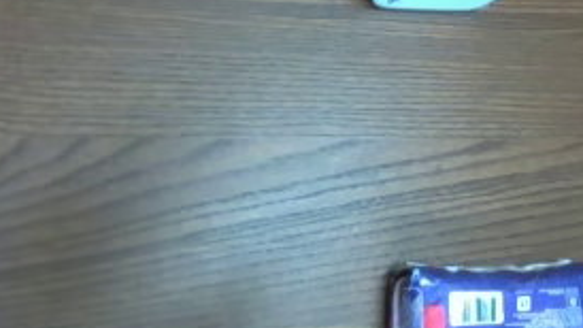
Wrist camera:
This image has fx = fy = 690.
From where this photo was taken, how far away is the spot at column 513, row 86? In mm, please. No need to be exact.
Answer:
483 millimetres
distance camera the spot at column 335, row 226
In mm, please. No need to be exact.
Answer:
448 millimetres
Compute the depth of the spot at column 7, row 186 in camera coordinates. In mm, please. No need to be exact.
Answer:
422 millimetres
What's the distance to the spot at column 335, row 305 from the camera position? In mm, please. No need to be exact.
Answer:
441 millimetres
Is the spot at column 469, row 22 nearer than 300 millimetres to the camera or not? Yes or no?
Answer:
no
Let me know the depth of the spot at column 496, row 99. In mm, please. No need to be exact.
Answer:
479 millimetres
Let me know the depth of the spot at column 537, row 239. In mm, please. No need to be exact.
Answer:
469 millimetres
